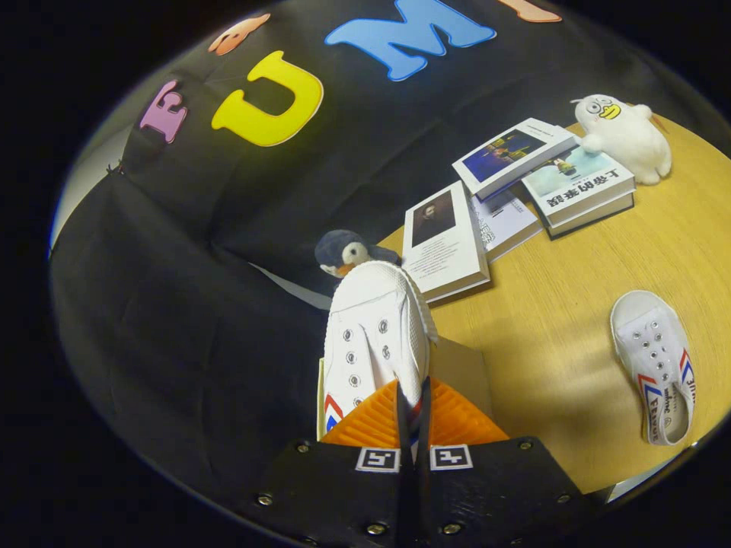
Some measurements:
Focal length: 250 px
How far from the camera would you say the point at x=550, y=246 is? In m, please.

Approximately 0.318 m

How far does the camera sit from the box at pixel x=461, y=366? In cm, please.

Approximately 26.8 cm

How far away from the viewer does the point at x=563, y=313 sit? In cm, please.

Approximately 25.7 cm

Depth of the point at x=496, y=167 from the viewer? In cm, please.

Approximately 37.5 cm

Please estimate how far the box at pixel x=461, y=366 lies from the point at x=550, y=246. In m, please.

Approximately 0.263 m

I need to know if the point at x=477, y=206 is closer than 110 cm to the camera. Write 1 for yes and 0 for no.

1

